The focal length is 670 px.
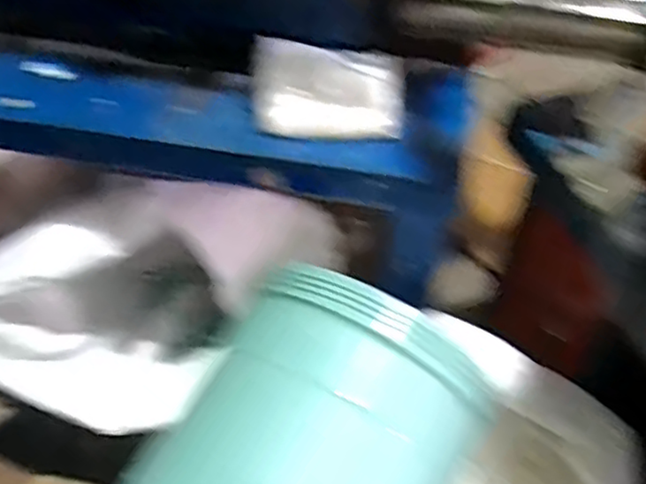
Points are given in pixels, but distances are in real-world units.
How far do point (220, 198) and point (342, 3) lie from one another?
0.877ft

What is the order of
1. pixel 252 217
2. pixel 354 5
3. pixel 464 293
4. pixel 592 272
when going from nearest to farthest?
1. pixel 354 5
2. pixel 592 272
3. pixel 252 217
4. pixel 464 293

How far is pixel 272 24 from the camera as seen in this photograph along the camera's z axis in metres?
0.604

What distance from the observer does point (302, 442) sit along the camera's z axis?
31.8cm

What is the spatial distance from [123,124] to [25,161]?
61.1 centimetres

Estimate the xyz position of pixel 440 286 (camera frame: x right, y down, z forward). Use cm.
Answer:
(20.0, 7.6, 112.3)

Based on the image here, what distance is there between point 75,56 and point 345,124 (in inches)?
10.97

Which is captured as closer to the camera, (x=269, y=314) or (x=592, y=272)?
(x=269, y=314)

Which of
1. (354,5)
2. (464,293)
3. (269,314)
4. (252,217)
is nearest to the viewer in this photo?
(269,314)

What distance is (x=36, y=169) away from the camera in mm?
1154

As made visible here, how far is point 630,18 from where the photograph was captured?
2.081 ft

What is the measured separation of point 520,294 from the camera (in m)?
0.927

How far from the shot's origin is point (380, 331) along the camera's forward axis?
362 mm

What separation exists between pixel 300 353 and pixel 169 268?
2.614 ft

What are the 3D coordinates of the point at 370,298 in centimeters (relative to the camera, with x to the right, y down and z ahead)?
(2.7, 3.1, 36.9)

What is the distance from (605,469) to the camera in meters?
0.601

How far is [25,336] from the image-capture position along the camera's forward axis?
2.628 ft

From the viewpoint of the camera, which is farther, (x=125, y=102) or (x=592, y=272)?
(x=592, y=272)

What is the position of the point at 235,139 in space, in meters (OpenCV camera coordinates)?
(-0.079, -0.092, 0.602)

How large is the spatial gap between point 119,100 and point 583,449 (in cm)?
54.6

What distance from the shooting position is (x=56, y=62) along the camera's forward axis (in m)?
0.656

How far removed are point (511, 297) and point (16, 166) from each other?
0.833 meters

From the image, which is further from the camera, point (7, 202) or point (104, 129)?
point (7, 202)
